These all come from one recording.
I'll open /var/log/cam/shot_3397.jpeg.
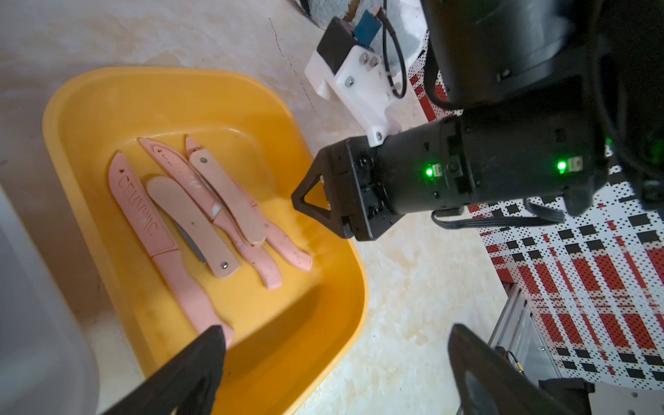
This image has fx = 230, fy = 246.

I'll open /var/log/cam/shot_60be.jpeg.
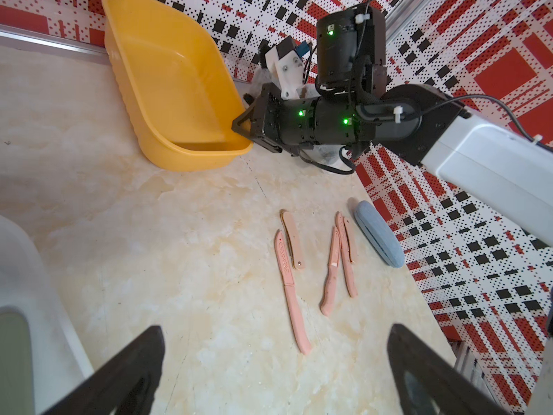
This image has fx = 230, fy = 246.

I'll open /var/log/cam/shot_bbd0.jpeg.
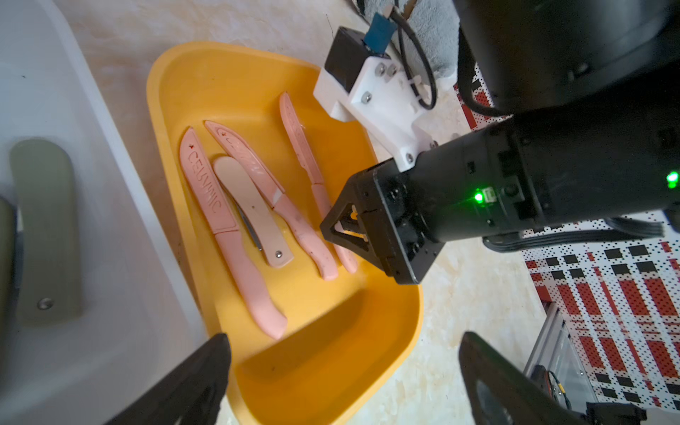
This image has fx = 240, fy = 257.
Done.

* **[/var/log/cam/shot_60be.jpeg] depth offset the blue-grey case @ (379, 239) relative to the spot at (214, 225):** 18 centimetres
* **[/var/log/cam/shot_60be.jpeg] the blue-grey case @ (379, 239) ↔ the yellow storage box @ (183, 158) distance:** 42 centimetres
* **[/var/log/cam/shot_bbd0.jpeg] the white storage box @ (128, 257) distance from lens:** 15 centimetres
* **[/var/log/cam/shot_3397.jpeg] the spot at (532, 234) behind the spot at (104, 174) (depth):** 35 centimetres
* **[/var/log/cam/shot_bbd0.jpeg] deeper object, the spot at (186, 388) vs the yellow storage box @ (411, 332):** the yellow storage box @ (411, 332)
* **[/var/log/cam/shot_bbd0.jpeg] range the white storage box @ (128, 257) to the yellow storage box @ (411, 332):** 21 centimetres
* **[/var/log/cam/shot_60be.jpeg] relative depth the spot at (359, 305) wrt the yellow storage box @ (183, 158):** 14 centimetres
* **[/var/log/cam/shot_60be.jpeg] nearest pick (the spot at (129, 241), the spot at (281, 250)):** the spot at (129, 241)
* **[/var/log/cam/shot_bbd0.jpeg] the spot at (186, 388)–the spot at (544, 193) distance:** 15 centimetres
